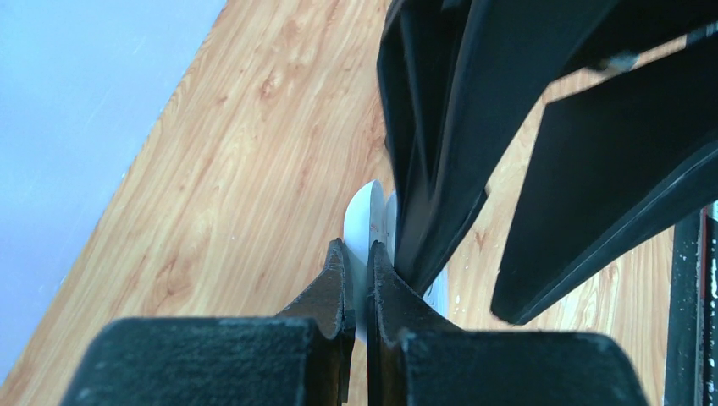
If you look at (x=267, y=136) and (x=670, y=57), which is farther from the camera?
(x=267, y=136)

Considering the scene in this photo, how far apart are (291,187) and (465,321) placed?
0.272 meters

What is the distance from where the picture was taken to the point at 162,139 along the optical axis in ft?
1.780

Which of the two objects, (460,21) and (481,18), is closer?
(481,18)

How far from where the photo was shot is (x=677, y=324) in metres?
0.378

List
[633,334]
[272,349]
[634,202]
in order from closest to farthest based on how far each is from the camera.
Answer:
[272,349] → [634,202] → [633,334]

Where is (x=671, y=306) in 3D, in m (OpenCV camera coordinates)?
(0.325, 0.107, 0.385)

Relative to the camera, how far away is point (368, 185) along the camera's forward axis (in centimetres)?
14.7

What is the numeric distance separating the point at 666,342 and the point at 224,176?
0.553m

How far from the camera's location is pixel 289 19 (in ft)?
1.967

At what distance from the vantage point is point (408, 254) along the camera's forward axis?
0.338 ft

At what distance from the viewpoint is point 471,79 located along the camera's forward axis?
64mm

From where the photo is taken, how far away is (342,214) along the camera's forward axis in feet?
1.531

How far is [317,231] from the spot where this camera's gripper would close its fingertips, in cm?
31.9

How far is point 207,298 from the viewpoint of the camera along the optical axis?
44.9 cm

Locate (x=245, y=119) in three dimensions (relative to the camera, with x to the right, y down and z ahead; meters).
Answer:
(-0.177, -0.128, 0.538)

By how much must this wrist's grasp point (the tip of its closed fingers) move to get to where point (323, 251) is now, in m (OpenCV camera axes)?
(-0.051, 0.038, 0.302)

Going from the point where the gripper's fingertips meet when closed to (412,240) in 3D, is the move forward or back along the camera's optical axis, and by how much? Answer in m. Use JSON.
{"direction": "back", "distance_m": 0.048}

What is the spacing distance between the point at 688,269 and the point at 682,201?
16.89 inches

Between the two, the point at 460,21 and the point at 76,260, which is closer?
the point at 460,21

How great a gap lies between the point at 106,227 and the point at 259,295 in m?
0.250

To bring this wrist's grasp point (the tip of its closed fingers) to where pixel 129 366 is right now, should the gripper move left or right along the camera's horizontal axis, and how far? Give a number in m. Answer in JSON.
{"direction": "left", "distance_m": 0.019}

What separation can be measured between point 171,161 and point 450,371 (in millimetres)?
579

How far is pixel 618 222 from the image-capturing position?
0.085 meters

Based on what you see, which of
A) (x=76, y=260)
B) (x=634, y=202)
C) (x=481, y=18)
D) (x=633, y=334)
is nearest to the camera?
(x=481, y=18)

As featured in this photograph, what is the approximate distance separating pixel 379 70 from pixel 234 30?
59.4 cm

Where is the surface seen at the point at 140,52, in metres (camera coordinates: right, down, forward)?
(-0.314, -0.214, 0.505)
